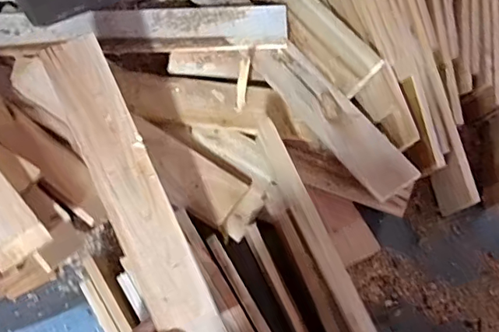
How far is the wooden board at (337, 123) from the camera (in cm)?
68.7
